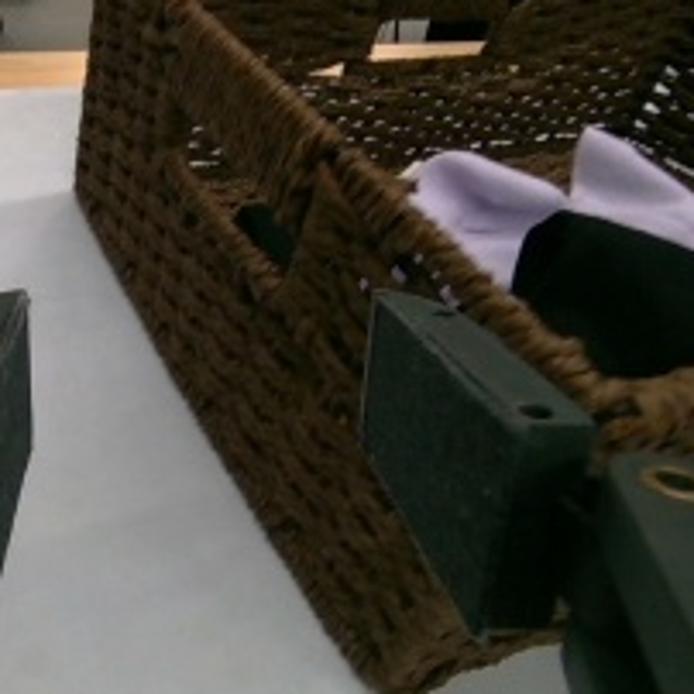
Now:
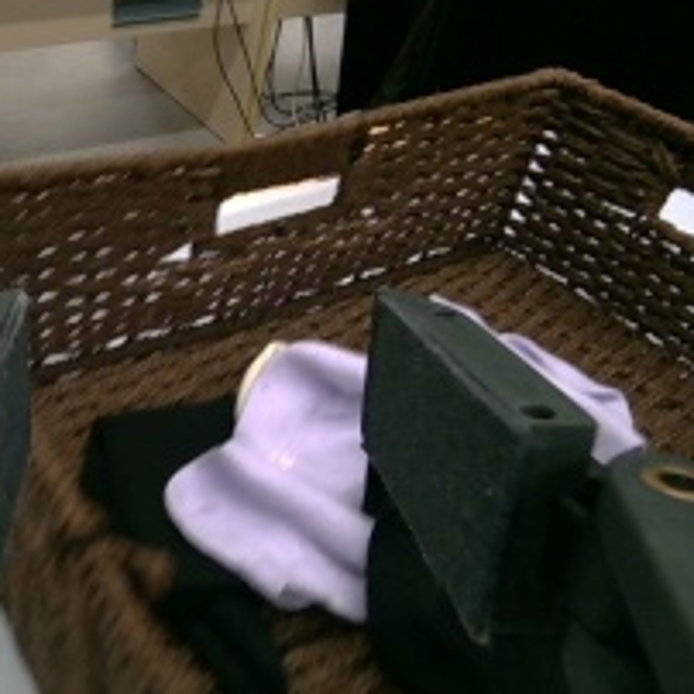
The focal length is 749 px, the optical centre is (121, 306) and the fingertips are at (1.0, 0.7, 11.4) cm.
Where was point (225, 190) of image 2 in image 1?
[388, 9]
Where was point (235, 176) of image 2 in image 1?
out of view
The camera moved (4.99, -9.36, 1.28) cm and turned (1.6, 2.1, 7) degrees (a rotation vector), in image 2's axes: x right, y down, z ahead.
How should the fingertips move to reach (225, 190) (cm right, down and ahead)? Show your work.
In image 1: (388, 9)
Lens distortion: small
With the camera's turn undone = (388, 9) rotated by (-1.6, -2.1, -7) degrees = (319, 8)
Parallax in y = 8 - 190 = -182 px
Pixels from centre = 8 - 306 = -298 px
Depth = (focal length * move down - pixels from centre * move ahead) / parallax = (749 * (-9.36) - (-298) * 1.28) / (-182) = (-7010.64 - (-381.44)) / (-182) = -6629.2 / (-182) = 36.4 cm
Right of the camera = (x - centre x) * depth / focal length = (225 - 121) * 36.4 / 749 = 5.1 cm
Down from the camera = (y - centre y) * depth / focal length = (190 - 306) * 36.4 / 749 = -5.6 cm
Offset = (right, down, depth) - fingertips = (5.1, -5.6, 36.4) - (1.0, 0.7, 11.4) = (4.1, -6.3, 25.0) cm
Between the fingers? no
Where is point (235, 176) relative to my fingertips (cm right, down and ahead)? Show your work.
In image 1: out of view, so can't triangulate
Estimated depth ~ 35.7 cm
Right of the camera = (x - centre x) * depth / focal length = (235 - 121) * 35.7 / 749 = 5.4 cm
Down from the camera = (y - centre y) * depth / focal length = (176 - 306) * 35.7 / 749 = -6.2 cm
Offset = (right, down, depth) - fingertips = (5.4, -6.2, 35.7) - (1.0, 0.7, 11.4) = (4.4, -6.9, 24.3) cm
Between the fingers? no
